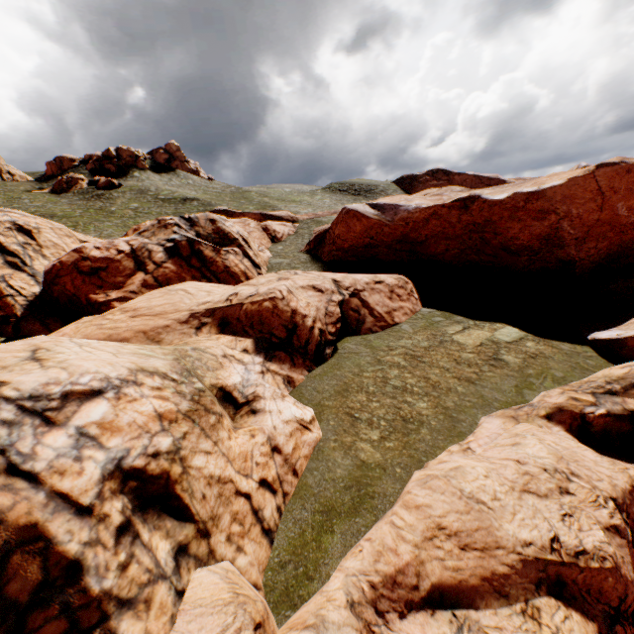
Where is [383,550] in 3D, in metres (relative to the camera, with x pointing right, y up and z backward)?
(1.59, -5.54, -7.53)

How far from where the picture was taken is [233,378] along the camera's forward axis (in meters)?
12.7

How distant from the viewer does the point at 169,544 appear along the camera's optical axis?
266 inches

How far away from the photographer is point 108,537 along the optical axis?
572 centimetres

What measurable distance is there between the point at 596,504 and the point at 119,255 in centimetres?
2739

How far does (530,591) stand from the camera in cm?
700

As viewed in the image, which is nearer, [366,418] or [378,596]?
[378,596]

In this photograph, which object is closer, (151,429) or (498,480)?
(151,429)

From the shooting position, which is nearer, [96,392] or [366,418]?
[96,392]

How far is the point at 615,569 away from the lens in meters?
7.02

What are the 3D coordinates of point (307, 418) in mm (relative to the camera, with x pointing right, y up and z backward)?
(-390, -4207, -13133)

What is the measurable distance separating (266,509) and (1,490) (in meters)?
6.44

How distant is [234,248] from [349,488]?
2185 centimetres

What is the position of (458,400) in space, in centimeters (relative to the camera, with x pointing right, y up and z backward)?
(655, -388, -1470)

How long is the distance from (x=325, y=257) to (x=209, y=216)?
39.3ft

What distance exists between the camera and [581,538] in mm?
7398

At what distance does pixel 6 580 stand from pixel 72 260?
20994 millimetres

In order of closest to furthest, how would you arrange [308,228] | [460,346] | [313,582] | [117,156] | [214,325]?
[313,582] → [214,325] → [460,346] → [308,228] → [117,156]

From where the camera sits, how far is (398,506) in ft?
27.5

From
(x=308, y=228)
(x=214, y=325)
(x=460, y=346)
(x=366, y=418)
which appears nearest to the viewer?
(x=366, y=418)

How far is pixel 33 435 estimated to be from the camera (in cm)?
591

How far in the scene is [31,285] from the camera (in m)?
21.8

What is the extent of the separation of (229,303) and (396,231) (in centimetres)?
1849
